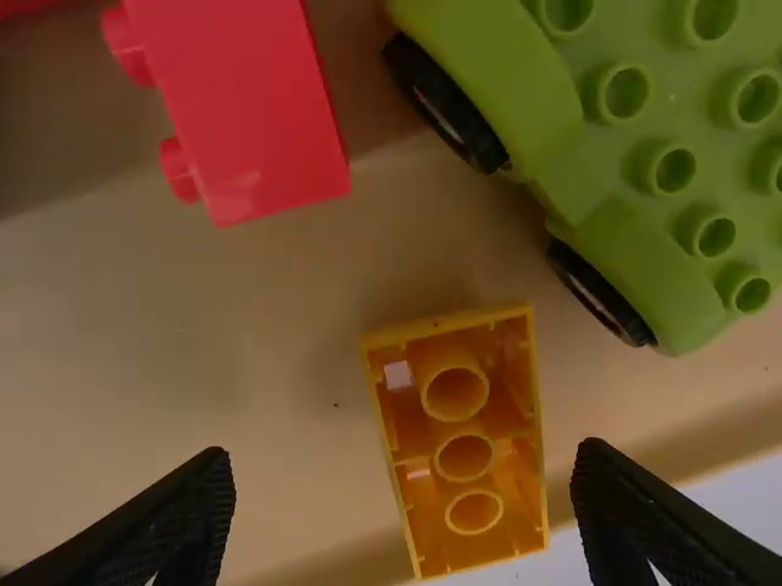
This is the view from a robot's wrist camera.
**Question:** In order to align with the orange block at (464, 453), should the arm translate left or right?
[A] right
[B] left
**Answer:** [A] right

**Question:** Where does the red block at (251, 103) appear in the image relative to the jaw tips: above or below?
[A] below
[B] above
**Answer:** [B] above

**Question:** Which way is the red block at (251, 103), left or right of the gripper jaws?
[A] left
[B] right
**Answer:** [A] left

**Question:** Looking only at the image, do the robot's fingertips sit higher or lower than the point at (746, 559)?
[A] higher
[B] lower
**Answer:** [A] higher

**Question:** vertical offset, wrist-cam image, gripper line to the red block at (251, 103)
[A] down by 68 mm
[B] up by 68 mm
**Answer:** [B] up by 68 mm

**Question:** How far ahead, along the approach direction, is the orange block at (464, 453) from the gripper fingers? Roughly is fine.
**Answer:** 8 mm

